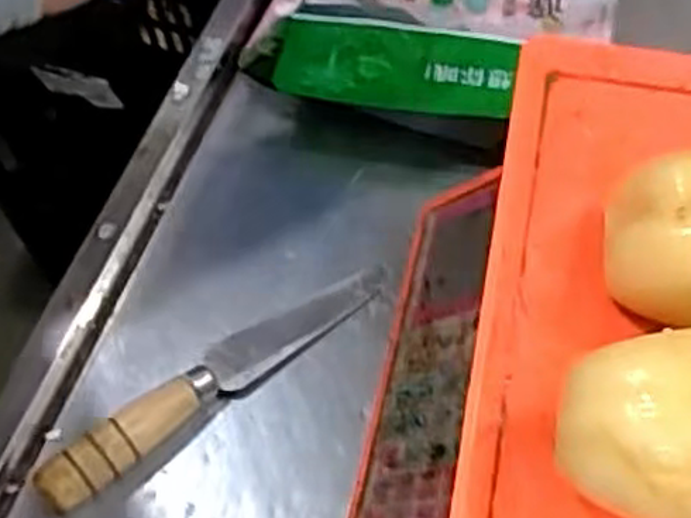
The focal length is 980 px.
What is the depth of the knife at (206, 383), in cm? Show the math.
Opposite edges: (39, 497), (372, 279)
Real size across the view ≈ 20.9 cm
Apparent size = √((372 - 39)² + (497 - 279)²) = 398 px
Distance from the camera = focal length · real size / apparent size = 980 · 20.9 / 398 = 51.5 cm
